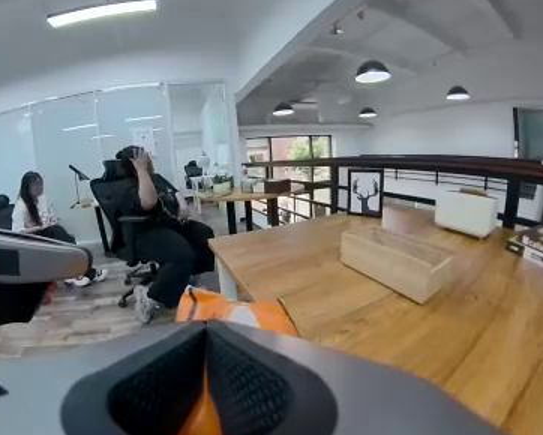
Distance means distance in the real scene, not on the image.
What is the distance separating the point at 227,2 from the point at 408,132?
5291 mm

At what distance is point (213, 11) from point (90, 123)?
2.607 metres

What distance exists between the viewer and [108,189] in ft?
4.453

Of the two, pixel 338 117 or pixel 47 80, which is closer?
pixel 47 80

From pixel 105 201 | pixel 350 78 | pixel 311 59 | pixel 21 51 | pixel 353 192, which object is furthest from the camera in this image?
pixel 350 78

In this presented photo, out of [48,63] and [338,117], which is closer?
[48,63]

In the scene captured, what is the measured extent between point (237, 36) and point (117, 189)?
314.9 centimetres

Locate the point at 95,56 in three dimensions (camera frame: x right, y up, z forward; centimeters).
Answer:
(-247.9, 250.8, 226.3)

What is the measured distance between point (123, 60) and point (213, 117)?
5.606 ft

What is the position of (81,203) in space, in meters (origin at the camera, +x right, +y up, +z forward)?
(-2.205, 0.163, 2.054)

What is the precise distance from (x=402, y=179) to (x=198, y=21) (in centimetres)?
620.3

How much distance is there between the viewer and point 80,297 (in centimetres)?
148.0

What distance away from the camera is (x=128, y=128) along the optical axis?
2.763 meters

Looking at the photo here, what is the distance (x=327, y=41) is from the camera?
4012 mm

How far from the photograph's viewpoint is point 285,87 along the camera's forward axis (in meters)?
5.662

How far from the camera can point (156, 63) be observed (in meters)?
2.706

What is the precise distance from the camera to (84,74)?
226.6cm

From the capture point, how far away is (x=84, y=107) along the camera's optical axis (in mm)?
2393

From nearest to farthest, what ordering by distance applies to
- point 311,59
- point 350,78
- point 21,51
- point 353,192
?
point 353,192
point 21,51
point 311,59
point 350,78

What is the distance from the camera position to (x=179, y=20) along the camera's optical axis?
2.626 metres

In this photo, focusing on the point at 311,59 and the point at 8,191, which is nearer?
the point at 8,191

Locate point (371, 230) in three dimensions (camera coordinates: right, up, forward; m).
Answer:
(0.272, -0.035, 0.628)

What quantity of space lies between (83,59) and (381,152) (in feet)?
24.268
